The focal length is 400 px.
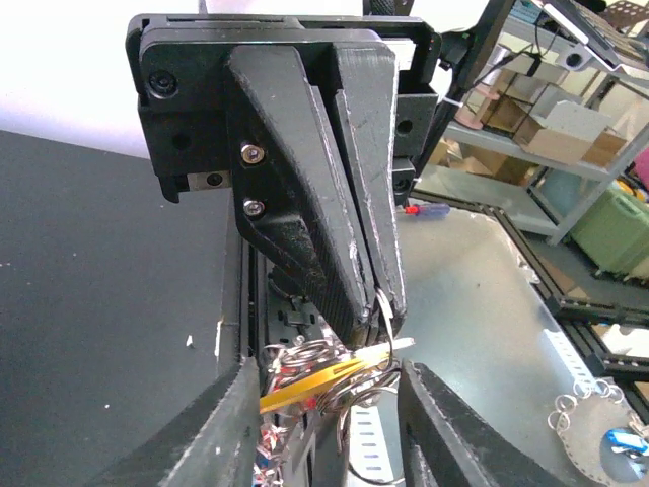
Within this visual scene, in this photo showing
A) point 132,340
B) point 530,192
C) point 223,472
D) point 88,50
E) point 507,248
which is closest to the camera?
point 223,472

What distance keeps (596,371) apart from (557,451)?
188mm

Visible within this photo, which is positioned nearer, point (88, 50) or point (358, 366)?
point (358, 366)

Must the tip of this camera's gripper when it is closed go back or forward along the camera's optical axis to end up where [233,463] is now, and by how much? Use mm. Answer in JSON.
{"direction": "back", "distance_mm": 18}

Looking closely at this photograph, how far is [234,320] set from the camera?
0.458 metres

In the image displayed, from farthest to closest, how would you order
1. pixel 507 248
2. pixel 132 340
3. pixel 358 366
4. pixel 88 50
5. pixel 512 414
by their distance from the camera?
pixel 507 248
pixel 88 50
pixel 512 414
pixel 132 340
pixel 358 366

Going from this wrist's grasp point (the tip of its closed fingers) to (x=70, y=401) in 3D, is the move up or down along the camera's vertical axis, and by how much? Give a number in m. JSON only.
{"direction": "down", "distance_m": 0.100}

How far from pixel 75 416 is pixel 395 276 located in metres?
0.360

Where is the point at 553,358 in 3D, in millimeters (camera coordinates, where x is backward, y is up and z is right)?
(-592, -168, 341)

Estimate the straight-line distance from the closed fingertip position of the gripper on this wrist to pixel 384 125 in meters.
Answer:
0.067

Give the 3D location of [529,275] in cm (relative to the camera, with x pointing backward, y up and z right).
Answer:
(-75.1, -5.5, 38.7)

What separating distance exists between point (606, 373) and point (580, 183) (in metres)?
2.666

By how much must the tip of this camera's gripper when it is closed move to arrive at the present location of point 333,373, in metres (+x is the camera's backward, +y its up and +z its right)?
(-0.013, -0.002, 0.001)

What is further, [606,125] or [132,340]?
[606,125]

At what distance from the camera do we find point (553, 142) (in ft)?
7.377

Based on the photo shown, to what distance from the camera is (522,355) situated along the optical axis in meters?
0.573

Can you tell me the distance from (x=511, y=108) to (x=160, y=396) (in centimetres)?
248.2

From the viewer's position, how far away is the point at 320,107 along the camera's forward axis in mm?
101

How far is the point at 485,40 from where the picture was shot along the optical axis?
1.399 ft

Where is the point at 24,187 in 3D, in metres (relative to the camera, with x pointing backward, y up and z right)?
(-0.504, 0.076, -0.385)

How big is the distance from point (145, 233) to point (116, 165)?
0.158 m

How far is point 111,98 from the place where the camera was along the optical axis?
2.061ft

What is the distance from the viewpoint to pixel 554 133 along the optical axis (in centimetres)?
220.7

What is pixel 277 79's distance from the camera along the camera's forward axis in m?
0.102

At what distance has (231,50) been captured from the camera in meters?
0.106

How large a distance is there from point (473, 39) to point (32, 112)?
0.654 m

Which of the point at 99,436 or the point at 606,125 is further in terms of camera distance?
the point at 606,125
